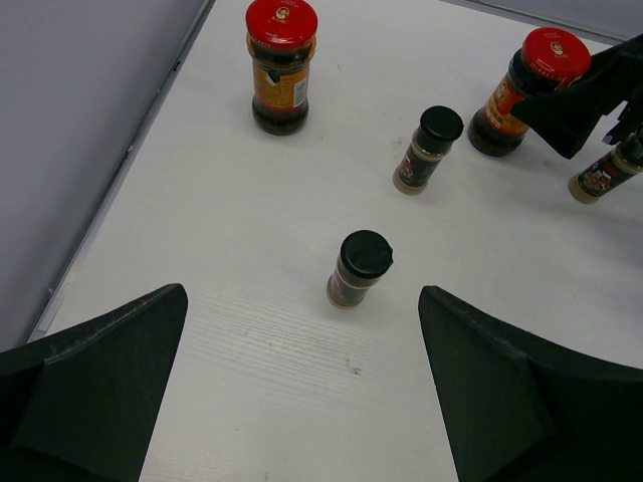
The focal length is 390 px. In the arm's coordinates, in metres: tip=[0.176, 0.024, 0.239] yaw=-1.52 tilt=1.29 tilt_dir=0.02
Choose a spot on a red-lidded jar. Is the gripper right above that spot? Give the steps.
Red-lidded jar: pixel (553, 59)
Spot straight below the gripper: (286, 366)
Offset right in the image ≈ 0.238 m
Offset up in the image ≈ 0.265 m
Image right, in the arm's axes = (cos(yaw), sin(yaw)) = (cos(-1.52), sin(-1.52)) = (0.051, -0.999)
Image up, in the arm's axes = (-sin(yaw), cos(yaw)) = (0.999, 0.051)
Move = offset right * image right + offset up * image up = 0.238 * (0.051, -0.999) + 0.265 * (0.999, 0.051) = (0.277, -0.224) m
New position = tip + move = (0.176, 0.024) + (0.277, -0.224) = (0.453, -0.200) m
Distance to move = sqrt(0.277^2 + (-0.224)^2) = 0.356 m
Lined up (within 0.02 m)? 0.356 >= 0.02, so no
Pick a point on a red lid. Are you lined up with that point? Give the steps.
Red lid: pixel (279, 24)
Spot straight below the gripper: (286, 366)
Offset right in the image ≈ -0.019 m
Offset up in the image ≈ 0.279 m
Image right, in the arm's axes = (cos(yaw), sin(yaw)) = (cos(-1.52), sin(-1.52)) = (0.051, -0.999)
Image up, in the arm's axes = (-sin(yaw), cos(yaw)) = (0.999, 0.051)
Move = offset right * image right + offset up * image up = -0.019 * (0.051, -0.999) + 0.279 * (0.999, 0.051) = (0.278, 0.033) m
New position = tip + move = (0.176, 0.024) + (0.278, 0.033) = (0.454, 0.057) m
Distance to move = sqrt(0.278^2 + 0.033^2) = 0.280 m
Lined up (within 0.02 m)? 0.280 >= 0.02, so no
